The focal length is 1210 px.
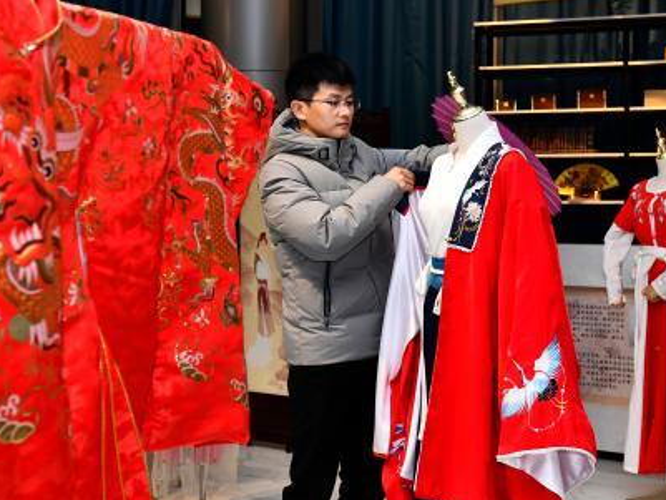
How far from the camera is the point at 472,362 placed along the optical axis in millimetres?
2582

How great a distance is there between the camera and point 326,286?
117 inches

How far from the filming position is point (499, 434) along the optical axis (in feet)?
8.39

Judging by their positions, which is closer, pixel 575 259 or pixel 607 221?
pixel 575 259

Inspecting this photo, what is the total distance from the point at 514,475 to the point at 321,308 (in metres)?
0.65

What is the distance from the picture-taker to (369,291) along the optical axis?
3.00 metres

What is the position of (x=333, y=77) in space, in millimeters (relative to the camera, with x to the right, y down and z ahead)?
(0, -418, 2923)

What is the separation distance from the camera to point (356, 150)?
3.11 metres

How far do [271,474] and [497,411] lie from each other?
279 centimetres

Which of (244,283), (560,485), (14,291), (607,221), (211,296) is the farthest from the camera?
(607,221)

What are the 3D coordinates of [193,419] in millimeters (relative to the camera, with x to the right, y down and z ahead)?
(-174, 210, 1520)

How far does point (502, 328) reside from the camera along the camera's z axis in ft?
8.33

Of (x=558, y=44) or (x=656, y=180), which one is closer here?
(x=656, y=180)

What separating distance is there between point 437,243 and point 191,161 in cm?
133

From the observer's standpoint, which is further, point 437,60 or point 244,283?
point 437,60

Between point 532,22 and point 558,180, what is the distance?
890mm

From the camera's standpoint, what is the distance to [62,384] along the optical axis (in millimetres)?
1088

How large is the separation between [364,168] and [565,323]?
2.59ft

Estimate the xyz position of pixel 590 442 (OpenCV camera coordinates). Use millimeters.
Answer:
(516, 385, 2468)

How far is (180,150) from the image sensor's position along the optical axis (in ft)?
4.77

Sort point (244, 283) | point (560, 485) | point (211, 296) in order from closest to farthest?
point (211, 296)
point (560, 485)
point (244, 283)

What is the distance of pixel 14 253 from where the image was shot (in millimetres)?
1021

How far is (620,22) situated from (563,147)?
0.75 meters
